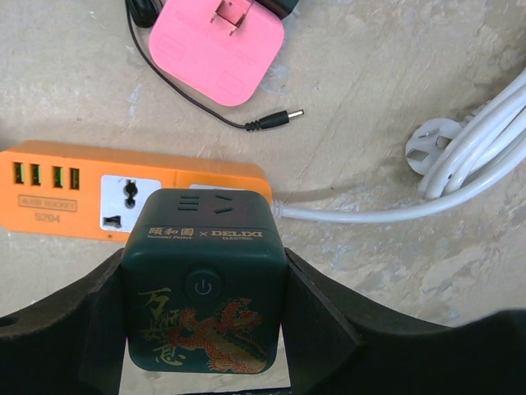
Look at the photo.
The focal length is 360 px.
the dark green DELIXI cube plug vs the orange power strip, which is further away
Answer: orange power strip
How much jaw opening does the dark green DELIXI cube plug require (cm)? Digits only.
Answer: 5.4
